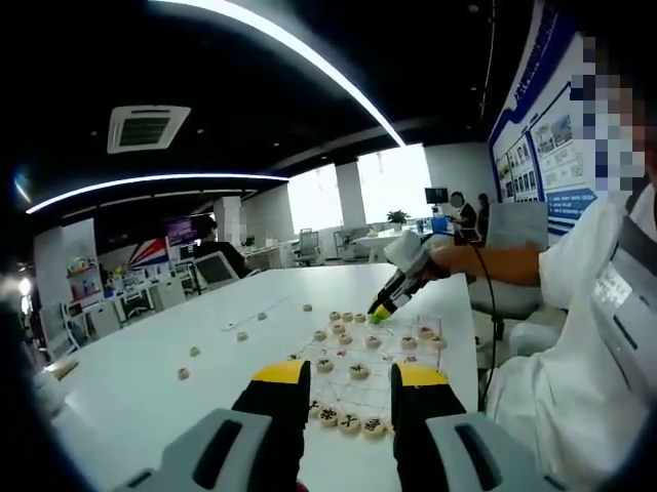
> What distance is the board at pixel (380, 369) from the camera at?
It's 30.3 cm away.
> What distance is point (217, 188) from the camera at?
It's 494.9 cm away.
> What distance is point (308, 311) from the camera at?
It's 59.4 cm away.
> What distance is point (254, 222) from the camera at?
It's 645.7 cm away.
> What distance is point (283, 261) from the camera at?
It's 437.4 cm away.
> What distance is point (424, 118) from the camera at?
It's 308.9 cm away.
